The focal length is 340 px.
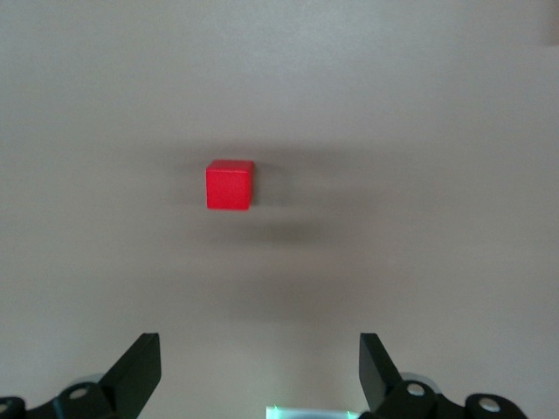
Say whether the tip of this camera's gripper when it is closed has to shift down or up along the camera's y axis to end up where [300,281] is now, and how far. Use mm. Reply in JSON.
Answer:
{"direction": "down", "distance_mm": 33}

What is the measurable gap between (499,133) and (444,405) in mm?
394

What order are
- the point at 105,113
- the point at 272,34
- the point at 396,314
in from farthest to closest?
the point at 396,314 → the point at 105,113 → the point at 272,34

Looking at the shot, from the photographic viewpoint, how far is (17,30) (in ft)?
1.220

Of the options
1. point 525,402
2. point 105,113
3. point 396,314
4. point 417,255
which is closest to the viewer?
point 105,113

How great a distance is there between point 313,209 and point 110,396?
346 millimetres

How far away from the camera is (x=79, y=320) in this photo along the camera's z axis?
1.657 ft

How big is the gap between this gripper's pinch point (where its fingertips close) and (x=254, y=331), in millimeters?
361

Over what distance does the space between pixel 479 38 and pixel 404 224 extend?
226 mm

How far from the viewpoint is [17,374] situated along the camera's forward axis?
54.3 cm

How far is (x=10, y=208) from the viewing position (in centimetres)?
44.5

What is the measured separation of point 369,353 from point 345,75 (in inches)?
12.96

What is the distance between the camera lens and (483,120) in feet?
1.296

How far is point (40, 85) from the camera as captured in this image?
39.1cm

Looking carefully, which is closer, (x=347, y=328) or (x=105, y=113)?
(x=105, y=113)

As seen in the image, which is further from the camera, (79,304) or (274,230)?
(79,304)

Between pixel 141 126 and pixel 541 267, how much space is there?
556 mm

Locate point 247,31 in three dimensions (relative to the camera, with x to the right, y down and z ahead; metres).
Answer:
(-0.038, -0.199, 0.368)

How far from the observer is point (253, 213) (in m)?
0.441

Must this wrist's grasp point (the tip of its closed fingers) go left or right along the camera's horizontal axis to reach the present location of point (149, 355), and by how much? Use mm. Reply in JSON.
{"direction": "left", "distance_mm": 45}

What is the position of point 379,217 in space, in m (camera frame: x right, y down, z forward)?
(0.126, 0.006, 0.439)

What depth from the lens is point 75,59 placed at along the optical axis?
38.1 cm

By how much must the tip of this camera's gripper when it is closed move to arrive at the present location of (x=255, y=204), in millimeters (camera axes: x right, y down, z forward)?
(-24, -73, 272)

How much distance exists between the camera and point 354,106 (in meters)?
0.392

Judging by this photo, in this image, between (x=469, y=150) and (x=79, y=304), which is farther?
(x=79, y=304)

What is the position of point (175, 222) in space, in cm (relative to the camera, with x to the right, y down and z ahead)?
(-14.2, 1.2, 44.7)

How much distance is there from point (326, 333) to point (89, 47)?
1.573ft
